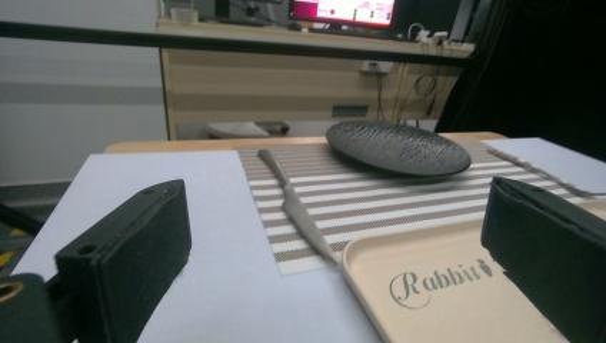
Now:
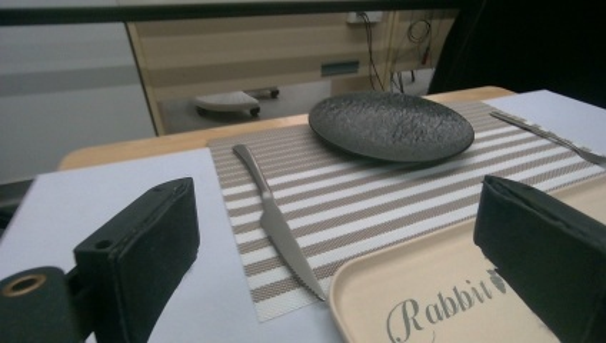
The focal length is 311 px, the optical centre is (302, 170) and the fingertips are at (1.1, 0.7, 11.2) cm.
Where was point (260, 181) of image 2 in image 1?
[283, 178]
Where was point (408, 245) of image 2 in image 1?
[409, 233]
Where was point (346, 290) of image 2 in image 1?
[355, 261]
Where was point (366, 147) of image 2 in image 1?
[376, 162]
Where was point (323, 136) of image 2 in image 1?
[339, 149]
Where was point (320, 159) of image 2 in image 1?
[335, 168]
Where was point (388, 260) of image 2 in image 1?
[392, 243]
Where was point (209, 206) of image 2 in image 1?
[237, 192]
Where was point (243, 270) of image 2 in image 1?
[267, 239]
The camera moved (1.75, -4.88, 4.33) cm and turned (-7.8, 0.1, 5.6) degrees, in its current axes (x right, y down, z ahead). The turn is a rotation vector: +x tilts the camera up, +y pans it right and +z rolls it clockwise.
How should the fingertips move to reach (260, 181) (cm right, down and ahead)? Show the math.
Same point in image 1: (283, 178)
Lens distortion: small
With the camera's turn undone = (283, 178) rotated by (7.8, -0.1, -5.6) degrees = (281, 137)
Parallax in y = 137 - 181 = -44 px
Pixels from centre = 137 - 170 = -33 px
Depth = (focal length × move down - pixels from centre × move ahead) / parallax = (311 × (-4.88) - (-33) × 4.33) / (-44) = (-1517.68 - (-142.89)) / (-44) = -1374.79 / (-44) = 31.2 cm
Right of the camera = (x - centre x) × depth / focal length = (260 - 302) × 31.2 / 311 = -4.2 cm
Down from the camera = (y - centre y) × depth / focal length = (181 - 170) × 31.2 / 311 = 1.1 cm
From the fingertips = (right, down, depth) - fingertips = (-4.2, 1.1, 31.2) - (1.1, 0.7, 11.2) = (-5.3, 0.4, 20.0) cm
Between the fingers? no
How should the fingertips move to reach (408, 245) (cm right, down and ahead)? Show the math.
Same point in image 1: (409, 233)
Lens distortion: small
With the camera's turn undone = (409, 233) rotated by (7.8, -0.1, -5.6) degrees = (410, 179)
Parallax in y = 179 - 245 = -66 px
Pixels from centre = 179 - 170 = 9 px
Depth = (focal length × move down - pixels from centre × move ahead) / parallax = (311 × (-4.88) - 9 × 4.33) / (-66) = (-1517.68 - 38.97) / (-66) = -1556.65 / (-66) = 23.6 cm
Right of the camera = (x - centre x) × depth / focal length = (408 - 302) × 23.6 / 311 = 8.0 cm
Down from the camera = (y - centre y) × depth / focal length = (245 - 170) × 23.6 / 311 = 5.7 cm
From the fingertips = (right, down, depth) - fingertips = (8.0, 5.7, 23.6) - (1.1, 0.7, 11.2) = (6.9, 5.0, 12.4) cm
Between the fingers? no
